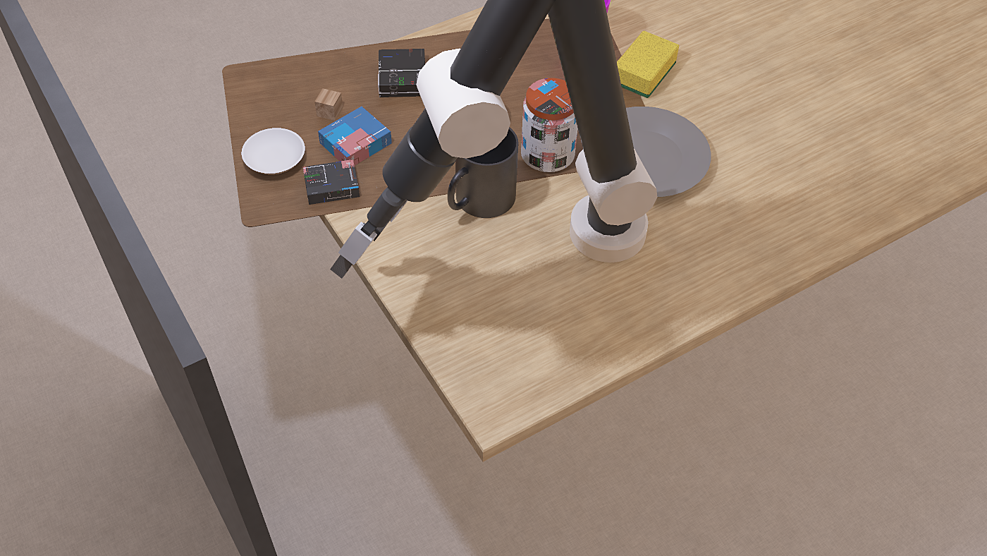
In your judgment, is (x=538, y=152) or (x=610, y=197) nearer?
(x=610, y=197)

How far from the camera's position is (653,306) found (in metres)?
1.462

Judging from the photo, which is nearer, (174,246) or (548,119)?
(548,119)

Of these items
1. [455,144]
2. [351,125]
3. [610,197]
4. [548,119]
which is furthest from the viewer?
[351,125]

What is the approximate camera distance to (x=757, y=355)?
2203 millimetres

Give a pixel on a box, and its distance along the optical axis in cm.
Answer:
(354, 136), 160.9 cm

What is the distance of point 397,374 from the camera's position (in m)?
2.163

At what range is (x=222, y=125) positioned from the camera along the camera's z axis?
2.581 metres

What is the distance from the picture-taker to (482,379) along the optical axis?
1.387m

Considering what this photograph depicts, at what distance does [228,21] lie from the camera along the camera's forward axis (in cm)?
281.1

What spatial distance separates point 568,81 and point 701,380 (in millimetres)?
1057

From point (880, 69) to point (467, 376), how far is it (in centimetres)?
89.5

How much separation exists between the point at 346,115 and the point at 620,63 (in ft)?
1.434

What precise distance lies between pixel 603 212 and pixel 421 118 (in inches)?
12.48

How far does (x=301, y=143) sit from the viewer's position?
5.275 ft

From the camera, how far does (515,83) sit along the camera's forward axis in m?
1.723

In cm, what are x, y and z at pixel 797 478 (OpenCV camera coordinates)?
(57.4, 37.8, 203.7)

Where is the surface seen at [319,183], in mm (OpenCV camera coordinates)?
(-251, -136, 1557)

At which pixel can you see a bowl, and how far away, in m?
(273, 151), 1.619 m
